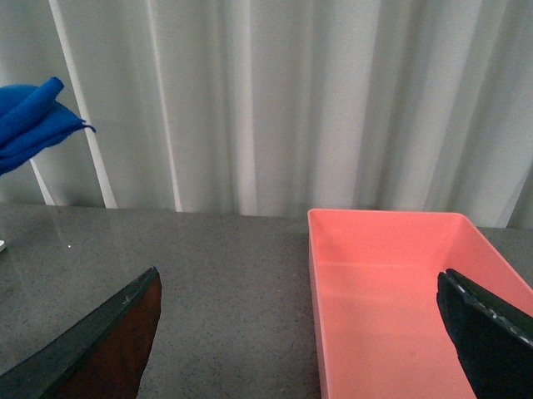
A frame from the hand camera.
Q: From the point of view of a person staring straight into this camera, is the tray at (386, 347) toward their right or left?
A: left
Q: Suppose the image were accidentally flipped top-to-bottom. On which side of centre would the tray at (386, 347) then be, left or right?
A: right
